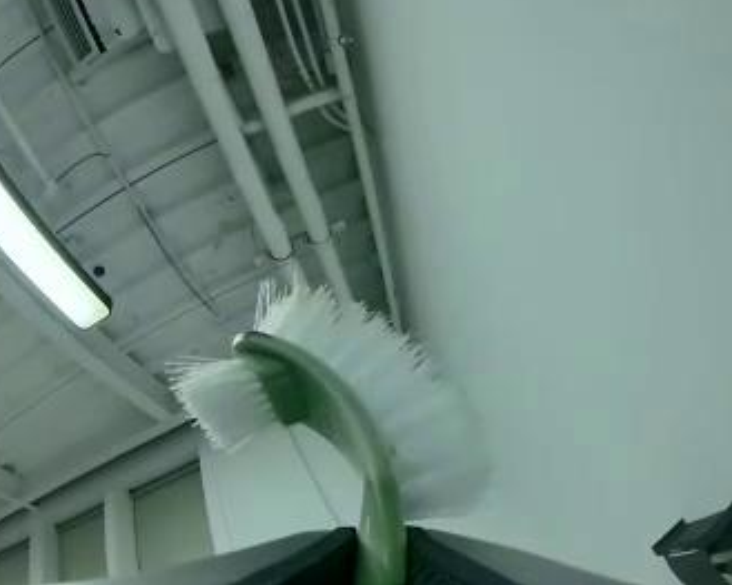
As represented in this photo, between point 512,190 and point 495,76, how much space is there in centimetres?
22.8

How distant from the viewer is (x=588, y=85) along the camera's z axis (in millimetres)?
408

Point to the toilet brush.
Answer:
[377,541]

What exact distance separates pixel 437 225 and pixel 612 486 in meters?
0.929

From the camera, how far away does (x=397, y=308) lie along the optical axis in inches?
73.65

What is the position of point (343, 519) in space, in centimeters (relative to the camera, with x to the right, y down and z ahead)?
(-12.8, 112.2, 142.4)

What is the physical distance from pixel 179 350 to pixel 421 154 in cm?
174.9

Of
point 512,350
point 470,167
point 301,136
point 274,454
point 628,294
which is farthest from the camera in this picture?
point 274,454

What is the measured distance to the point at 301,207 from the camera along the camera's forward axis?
4.424 ft

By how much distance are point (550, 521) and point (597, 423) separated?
718mm

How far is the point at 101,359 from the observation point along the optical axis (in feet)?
4.901

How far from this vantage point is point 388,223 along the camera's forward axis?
5.200 feet

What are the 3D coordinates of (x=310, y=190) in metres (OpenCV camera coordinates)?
(-0.214, -0.398, 1.311)

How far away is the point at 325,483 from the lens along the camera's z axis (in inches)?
62.66

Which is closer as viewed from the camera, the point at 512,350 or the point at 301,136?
the point at 512,350

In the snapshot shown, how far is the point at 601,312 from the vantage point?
21.23 inches

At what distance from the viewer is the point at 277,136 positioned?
1.155 meters
